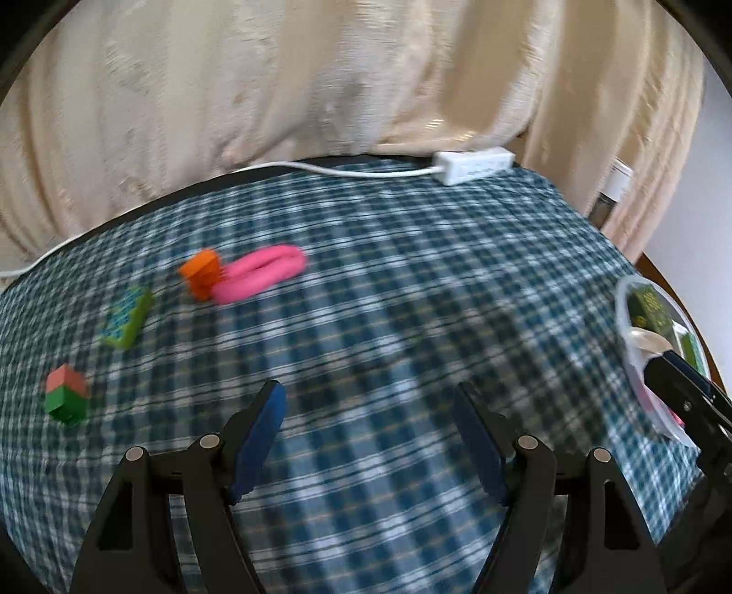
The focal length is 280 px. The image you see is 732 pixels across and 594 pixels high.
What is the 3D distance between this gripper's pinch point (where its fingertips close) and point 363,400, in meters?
0.05

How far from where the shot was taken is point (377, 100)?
0.28 m

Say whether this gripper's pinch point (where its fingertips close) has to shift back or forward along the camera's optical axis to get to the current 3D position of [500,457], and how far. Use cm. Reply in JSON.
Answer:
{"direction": "back", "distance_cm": 6.5}

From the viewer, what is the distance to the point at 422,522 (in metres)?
0.12

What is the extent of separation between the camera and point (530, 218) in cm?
32.9

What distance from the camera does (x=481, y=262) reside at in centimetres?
26.0

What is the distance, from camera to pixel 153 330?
18.8 cm

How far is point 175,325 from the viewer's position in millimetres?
193

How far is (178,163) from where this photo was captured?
29.8 centimetres

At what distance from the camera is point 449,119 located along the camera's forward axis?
1.128 ft

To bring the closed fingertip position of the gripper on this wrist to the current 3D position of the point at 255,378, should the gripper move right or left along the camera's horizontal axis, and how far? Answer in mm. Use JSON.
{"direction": "left", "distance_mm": 74}

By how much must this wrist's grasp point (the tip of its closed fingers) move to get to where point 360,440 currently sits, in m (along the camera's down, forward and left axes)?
(0.043, 0.024, 0.003)

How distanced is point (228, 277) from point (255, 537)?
19.1 cm

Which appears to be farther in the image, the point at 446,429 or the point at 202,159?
the point at 202,159

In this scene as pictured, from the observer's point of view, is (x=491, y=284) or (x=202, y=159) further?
(x=202, y=159)

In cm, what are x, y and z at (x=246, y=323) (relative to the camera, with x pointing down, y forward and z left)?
(1.1, 20.0, 9.1)

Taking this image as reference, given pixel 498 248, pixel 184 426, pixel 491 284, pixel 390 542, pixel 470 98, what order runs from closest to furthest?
pixel 390 542 → pixel 184 426 → pixel 491 284 → pixel 498 248 → pixel 470 98

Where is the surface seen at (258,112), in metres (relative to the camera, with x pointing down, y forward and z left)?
(-0.261, 0.285, 0.143)

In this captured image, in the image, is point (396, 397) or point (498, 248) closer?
point (396, 397)

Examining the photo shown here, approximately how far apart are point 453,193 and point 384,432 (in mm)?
319

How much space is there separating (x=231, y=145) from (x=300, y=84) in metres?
0.14

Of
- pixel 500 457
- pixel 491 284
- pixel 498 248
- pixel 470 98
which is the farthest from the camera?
pixel 470 98

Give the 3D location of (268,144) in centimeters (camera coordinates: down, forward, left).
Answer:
(-23.4, 33.0, 13.8)

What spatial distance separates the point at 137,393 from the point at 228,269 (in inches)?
5.02

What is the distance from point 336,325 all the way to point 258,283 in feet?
0.22

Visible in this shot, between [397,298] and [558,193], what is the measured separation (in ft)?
1.45

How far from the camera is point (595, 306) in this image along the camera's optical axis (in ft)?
0.77
